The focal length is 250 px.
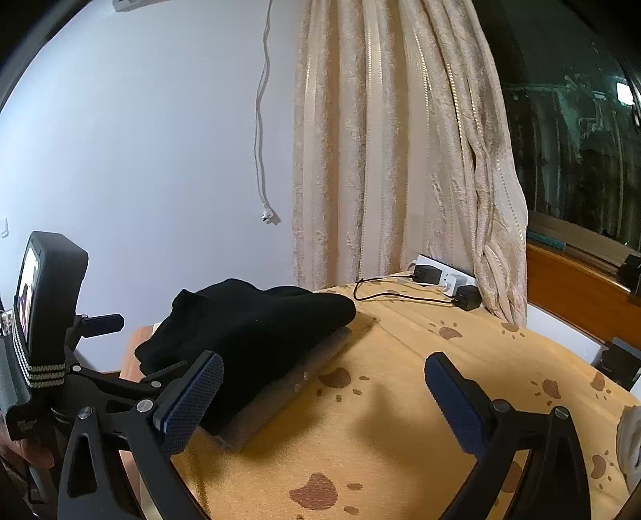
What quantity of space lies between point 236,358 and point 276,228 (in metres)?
0.912

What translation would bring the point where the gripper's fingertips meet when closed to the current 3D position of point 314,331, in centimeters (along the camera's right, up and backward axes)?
(-1.4, -2.3, -16.3)

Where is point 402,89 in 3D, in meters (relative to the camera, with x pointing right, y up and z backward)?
(0.198, 0.490, -0.460)

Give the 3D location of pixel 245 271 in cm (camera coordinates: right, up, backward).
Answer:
(-36.8, 5.1, -111.0)

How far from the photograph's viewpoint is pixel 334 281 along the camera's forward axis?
1.011 metres

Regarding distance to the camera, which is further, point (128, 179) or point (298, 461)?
point (128, 179)

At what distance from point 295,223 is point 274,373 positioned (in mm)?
842

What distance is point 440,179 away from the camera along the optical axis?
1.724 ft

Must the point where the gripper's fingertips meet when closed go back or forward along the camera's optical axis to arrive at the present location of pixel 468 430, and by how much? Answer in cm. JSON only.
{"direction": "back", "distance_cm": 6.4}

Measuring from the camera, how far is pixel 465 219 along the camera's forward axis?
0.418 m

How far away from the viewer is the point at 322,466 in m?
0.187

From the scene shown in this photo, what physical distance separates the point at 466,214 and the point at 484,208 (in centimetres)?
4.9

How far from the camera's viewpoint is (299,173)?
2.962 feet

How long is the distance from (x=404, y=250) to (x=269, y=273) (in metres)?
0.676

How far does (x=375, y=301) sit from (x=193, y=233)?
864 mm

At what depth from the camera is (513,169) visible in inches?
14.75

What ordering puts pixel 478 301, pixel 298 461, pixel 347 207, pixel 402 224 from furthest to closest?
pixel 347 207 > pixel 402 224 > pixel 478 301 > pixel 298 461

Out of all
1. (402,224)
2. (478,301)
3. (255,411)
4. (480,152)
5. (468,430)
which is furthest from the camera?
(402,224)

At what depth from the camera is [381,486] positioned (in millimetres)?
163

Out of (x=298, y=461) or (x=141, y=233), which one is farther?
(x=141, y=233)

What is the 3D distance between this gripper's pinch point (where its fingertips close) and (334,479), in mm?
152

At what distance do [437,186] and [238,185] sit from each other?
0.789m

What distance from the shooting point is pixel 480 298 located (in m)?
0.456

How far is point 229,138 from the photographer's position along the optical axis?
34.05 inches

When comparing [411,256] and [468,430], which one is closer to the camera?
[468,430]

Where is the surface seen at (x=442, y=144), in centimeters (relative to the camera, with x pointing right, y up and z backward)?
(24.3, 28.2, -40.7)

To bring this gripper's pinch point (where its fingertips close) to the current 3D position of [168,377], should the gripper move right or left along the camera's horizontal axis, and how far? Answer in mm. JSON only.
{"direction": "left", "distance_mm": 111}
